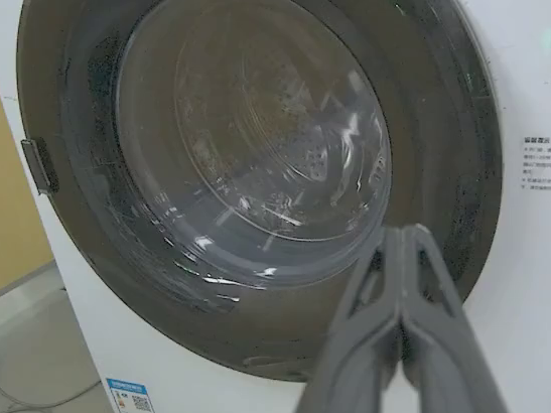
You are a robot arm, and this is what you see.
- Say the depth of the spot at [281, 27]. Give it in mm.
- around 461 mm
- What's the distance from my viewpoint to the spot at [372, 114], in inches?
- around 17.9 in
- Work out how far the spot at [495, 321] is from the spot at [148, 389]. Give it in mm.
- around 497 mm
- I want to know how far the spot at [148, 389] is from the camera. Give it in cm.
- around 73.1 cm
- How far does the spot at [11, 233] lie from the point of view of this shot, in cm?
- around 125.4 cm
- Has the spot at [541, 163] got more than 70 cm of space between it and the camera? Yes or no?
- no
